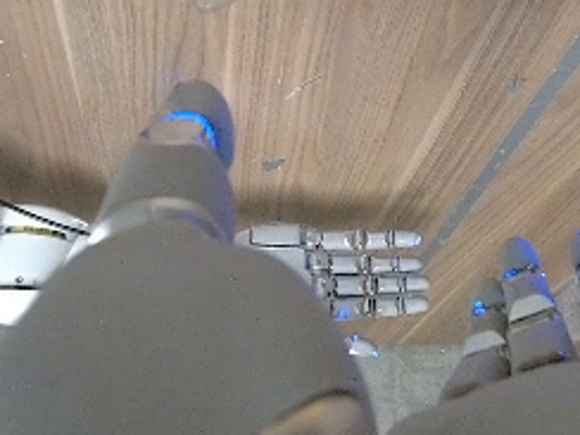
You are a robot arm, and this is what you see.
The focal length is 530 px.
Weighing point (429, 36) against point (507, 136) for camera distance, the nearer is point (429, 36).
The direct distance between point (174, 65) and point (124, 112) works out to 7.1 cm.
Point (440, 269) lies at roughly 70.4 cm from the camera.
